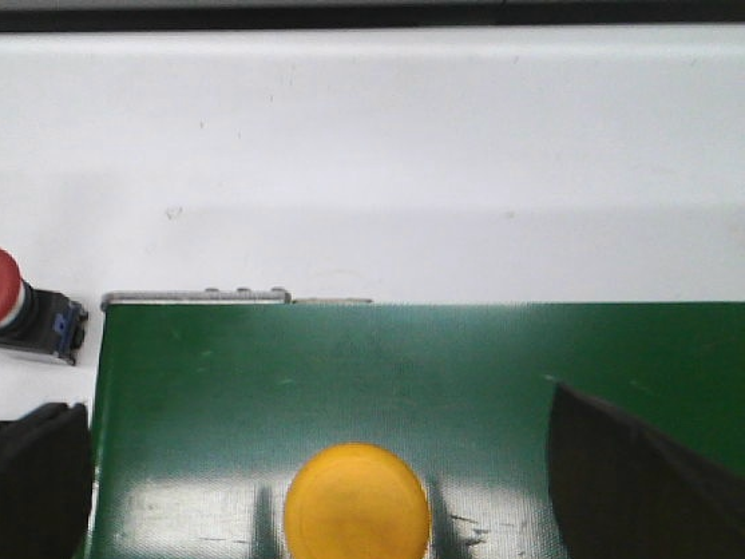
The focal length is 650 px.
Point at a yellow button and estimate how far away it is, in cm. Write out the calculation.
Position in the image: (357, 511)
Edges: (284, 521), (430, 521)
Span in pixels = 430 − 284 = 146 px
Physical span ≈ 3.5 cm
Depth = focal length × physical span / span in pixels = 650 × 3.5 / 146 = 15.6 cm
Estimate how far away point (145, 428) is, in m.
0.25
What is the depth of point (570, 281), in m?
0.33
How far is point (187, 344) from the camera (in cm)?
26.1
